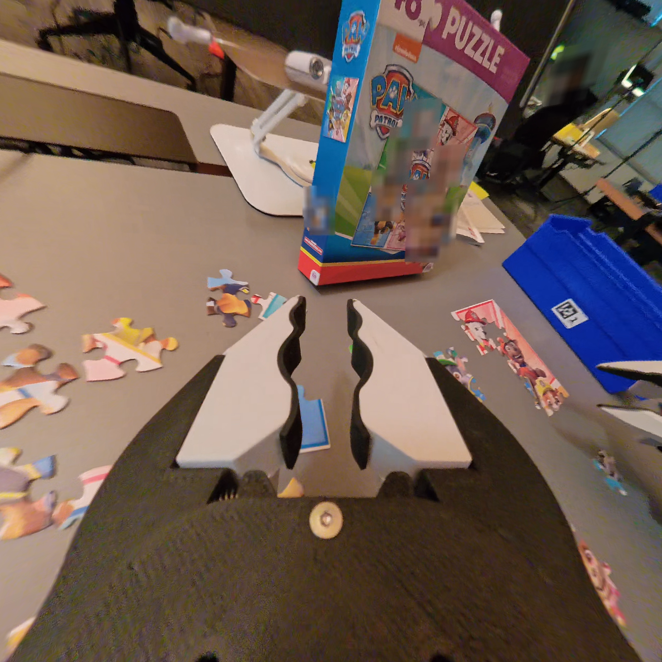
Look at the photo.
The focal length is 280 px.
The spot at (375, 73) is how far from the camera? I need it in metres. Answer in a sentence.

The z-distance from the camera to the spot at (375, 73) is 0.183 m.

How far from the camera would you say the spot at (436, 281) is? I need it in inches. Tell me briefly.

The spot at (436, 281) sits 15.5 in from the camera.

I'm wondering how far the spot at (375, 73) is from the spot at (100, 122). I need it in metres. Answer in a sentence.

The direct distance between the spot at (100, 122) and the spot at (375, 73) works out to 0.284 m.

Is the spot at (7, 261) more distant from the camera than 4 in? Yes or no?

yes

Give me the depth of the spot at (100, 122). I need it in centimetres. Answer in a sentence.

From the viewpoint of this photo, the spot at (100, 122) is 28.2 cm away.

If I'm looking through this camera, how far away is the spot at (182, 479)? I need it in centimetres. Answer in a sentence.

From the lens, the spot at (182, 479) is about 6.0 cm away.

